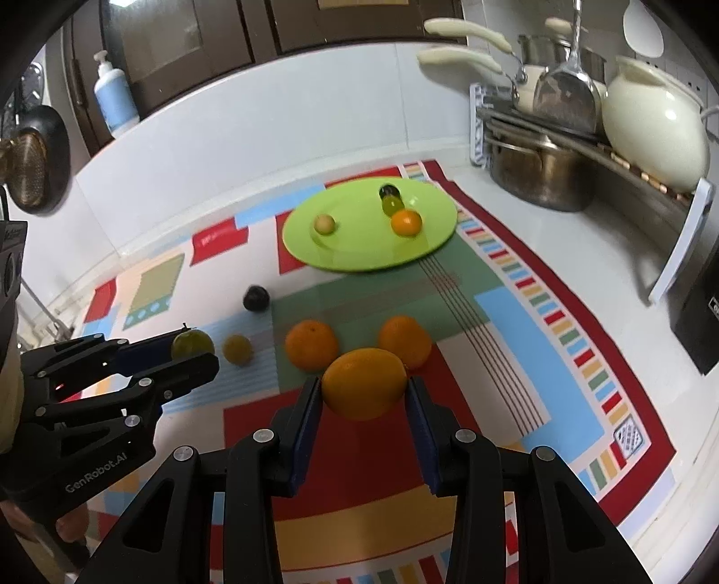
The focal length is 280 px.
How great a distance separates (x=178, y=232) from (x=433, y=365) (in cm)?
46.0

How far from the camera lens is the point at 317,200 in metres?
0.387

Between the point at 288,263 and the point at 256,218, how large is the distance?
14.6 centimetres

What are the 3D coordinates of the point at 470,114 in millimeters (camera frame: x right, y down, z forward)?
(200, -362, 395)

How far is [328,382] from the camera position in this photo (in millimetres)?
112

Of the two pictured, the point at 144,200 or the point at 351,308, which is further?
the point at 144,200

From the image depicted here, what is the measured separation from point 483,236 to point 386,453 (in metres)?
0.265

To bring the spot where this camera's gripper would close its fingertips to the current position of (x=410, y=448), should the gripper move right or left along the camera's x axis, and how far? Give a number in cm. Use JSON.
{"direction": "right", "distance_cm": 3.0}

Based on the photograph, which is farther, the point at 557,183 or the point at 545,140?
the point at 557,183

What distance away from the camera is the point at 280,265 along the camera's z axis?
32.5cm

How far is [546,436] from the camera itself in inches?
5.96

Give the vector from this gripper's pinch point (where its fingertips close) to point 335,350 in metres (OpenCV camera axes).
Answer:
(-0.022, -0.005, 0.080)

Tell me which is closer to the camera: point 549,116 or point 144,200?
point 549,116

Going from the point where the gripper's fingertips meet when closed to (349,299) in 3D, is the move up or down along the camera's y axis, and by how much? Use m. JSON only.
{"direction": "up", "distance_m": 0.045}

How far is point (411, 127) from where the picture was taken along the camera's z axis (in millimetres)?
401

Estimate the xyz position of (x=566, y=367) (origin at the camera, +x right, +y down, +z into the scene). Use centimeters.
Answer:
(16.9, 4.9, 18.2)

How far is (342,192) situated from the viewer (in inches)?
15.61

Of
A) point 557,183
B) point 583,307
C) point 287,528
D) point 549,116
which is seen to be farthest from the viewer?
point 557,183

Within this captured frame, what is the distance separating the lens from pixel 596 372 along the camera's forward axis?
6.71 inches

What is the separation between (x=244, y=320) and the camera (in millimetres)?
272

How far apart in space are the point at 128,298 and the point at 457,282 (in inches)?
20.10

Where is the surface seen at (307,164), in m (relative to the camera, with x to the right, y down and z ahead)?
(-0.093, -0.237, 0.407)

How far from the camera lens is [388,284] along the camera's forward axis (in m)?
0.274

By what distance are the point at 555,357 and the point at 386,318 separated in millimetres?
155

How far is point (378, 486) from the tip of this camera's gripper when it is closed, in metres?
0.084

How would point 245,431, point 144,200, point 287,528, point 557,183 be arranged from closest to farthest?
point 287,528 → point 245,431 → point 557,183 → point 144,200

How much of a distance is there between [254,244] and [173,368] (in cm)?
29.4
